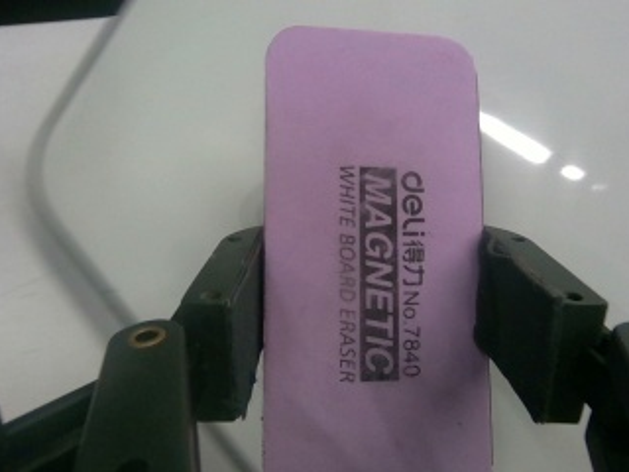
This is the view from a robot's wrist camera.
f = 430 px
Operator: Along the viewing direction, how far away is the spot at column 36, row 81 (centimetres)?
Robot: 29.8
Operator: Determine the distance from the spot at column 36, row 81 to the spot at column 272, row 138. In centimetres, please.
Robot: 29.0
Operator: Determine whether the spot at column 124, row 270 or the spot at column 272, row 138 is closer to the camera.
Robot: spot at column 272, row 138
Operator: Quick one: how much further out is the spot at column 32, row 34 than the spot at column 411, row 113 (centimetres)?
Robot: 24.8
